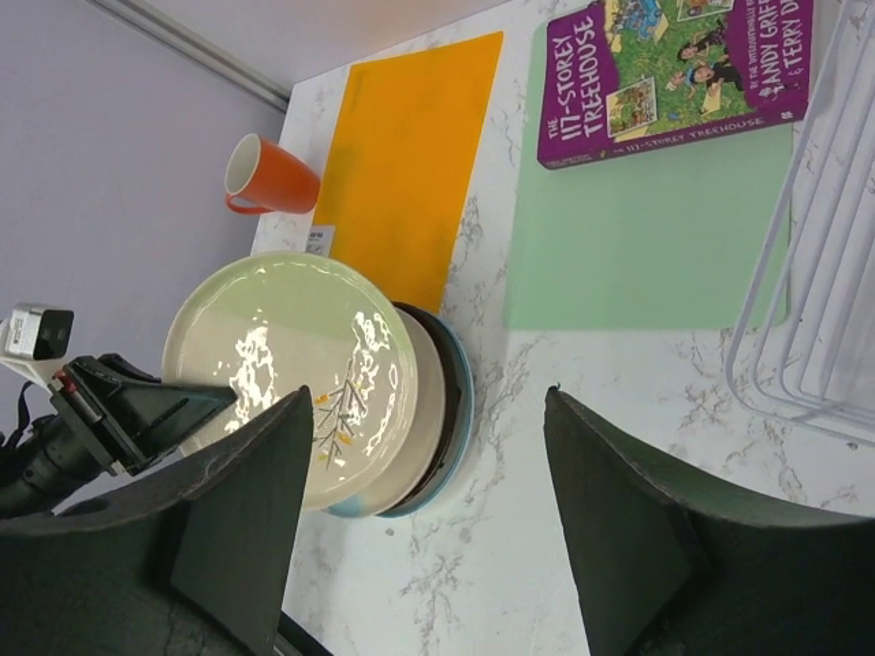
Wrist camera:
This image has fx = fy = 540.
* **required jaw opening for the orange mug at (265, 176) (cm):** 11.4
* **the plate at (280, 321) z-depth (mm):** 436
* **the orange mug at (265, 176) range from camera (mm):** 660
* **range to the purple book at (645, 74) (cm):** 40.8
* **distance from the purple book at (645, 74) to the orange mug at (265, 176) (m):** 0.449
